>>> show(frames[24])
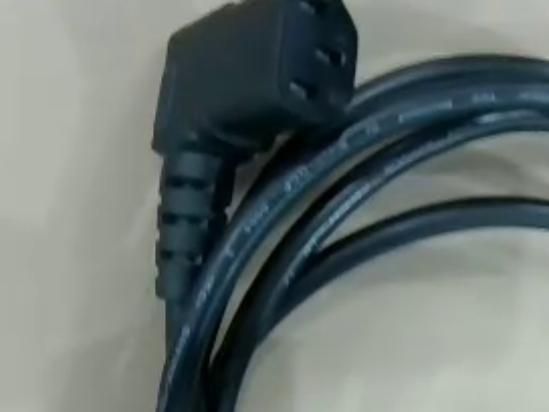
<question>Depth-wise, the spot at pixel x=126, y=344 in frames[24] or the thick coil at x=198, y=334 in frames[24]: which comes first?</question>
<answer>The thick coil at x=198, y=334 in frames[24] is nearer.</answer>
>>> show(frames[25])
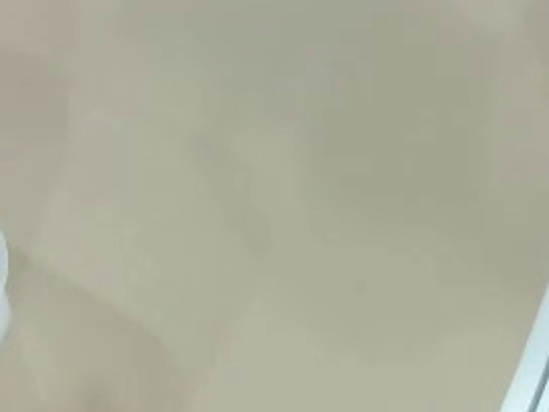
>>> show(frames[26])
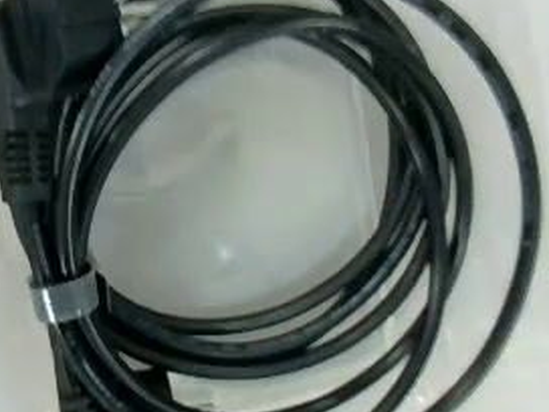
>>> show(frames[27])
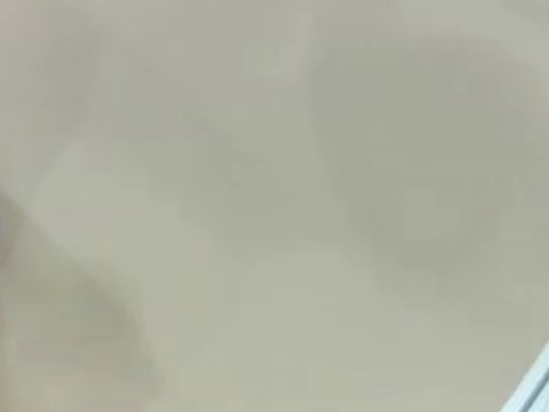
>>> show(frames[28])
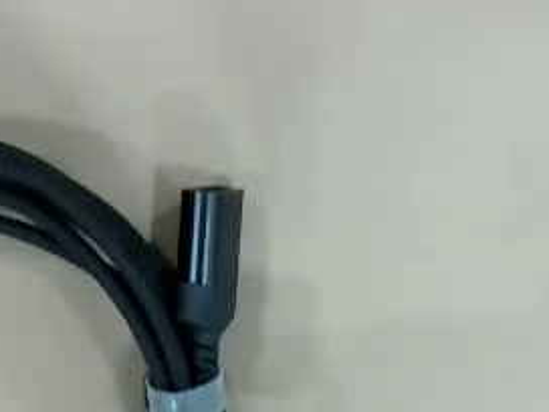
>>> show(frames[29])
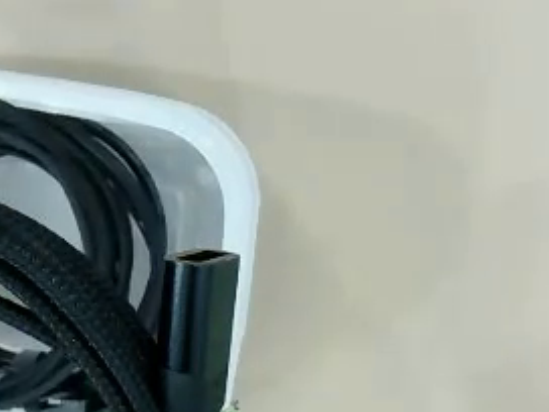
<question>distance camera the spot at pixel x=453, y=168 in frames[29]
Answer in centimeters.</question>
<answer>Depth: 35.7cm.</answer>
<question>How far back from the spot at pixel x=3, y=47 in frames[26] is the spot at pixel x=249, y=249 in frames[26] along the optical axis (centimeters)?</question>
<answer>It's 9.4cm farther away.</answer>
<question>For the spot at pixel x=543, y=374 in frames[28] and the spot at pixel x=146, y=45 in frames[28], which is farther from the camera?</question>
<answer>The spot at pixel x=543, y=374 in frames[28] is farther.</answer>
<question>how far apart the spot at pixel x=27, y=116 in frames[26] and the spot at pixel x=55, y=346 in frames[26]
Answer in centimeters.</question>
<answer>approx 6.5cm</answer>
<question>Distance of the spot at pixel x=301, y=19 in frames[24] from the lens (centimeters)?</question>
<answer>Estimated at 11.2cm.</answer>
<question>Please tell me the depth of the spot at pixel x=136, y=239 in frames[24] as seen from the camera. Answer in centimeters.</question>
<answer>I'd estimate 14.9cm.</answer>
